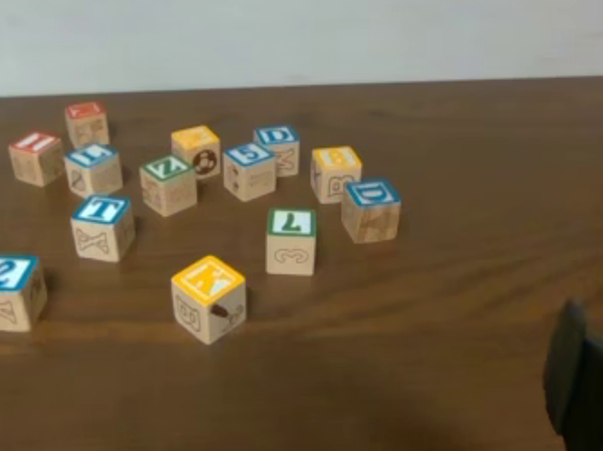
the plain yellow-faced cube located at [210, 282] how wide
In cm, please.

4 centimetres

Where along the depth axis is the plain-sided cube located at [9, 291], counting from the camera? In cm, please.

31 centimetres

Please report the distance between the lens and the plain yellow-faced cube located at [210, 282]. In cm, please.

32 centimetres

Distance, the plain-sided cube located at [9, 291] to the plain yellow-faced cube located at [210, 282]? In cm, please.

11 centimetres

